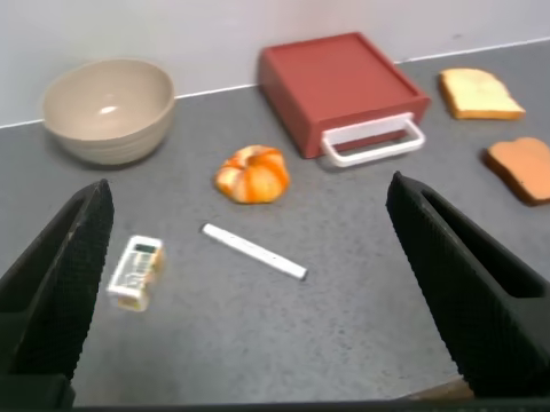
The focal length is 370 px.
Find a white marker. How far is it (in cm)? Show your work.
Pixel: (221, 235)
Edge pixels: (204, 227), (305, 275)
Apparent size = √((305 − 204)² + (275 − 227)²) = 112 px
True size ≈ 14.4 cm
Depth = focal length × true size / apparent size = 370 × 14.4 / 112 = 47.6 cm
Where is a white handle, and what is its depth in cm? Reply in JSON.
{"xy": [336, 136], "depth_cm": 55.2}
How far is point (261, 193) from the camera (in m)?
0.511
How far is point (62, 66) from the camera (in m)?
0.603
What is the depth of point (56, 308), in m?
0.080
